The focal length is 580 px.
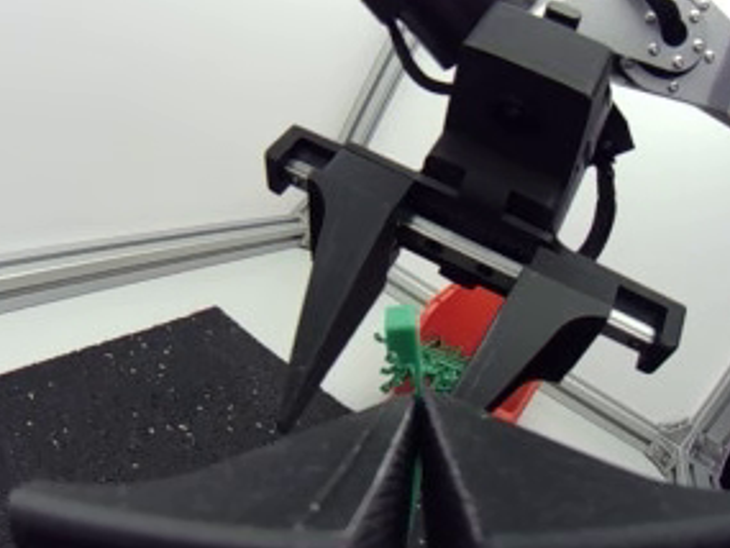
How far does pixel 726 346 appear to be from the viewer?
748 mm

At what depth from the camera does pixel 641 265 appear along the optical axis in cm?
79.0

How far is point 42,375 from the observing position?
0.402 meters

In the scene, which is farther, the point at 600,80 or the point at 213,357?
the point at 213,357

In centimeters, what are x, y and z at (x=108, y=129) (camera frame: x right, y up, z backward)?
(-25.5, 13.9, -52.2)

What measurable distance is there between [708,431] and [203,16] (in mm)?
872

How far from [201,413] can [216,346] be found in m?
0.107

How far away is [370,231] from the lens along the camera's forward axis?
18.1 centimetres

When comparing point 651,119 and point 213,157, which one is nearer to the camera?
point 213,157

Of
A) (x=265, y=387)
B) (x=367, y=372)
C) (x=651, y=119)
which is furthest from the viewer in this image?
(x=651, y=119)

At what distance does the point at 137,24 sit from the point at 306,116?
0.367 metres

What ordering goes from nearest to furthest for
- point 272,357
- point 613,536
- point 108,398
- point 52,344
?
1. point 613,536
2. point 108,398
3. point 52,344
4. point 272,357

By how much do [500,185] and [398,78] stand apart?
2.505 ft

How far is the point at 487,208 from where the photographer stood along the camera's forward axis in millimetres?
184

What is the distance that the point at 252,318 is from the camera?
0.663 m

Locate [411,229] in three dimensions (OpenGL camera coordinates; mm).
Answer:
(16, 16, -203)

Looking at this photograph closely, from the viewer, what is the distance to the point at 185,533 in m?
0.039

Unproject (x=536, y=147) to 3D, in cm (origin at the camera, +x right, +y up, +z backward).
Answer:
(5.4, 4.0, -17.4)

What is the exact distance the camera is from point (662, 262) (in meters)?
0.776

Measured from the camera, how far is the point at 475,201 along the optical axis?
7.27 inches

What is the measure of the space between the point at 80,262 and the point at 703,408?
847mm

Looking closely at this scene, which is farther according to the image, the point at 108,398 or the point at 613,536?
the point at 108,398

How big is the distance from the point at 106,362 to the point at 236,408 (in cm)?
12.1
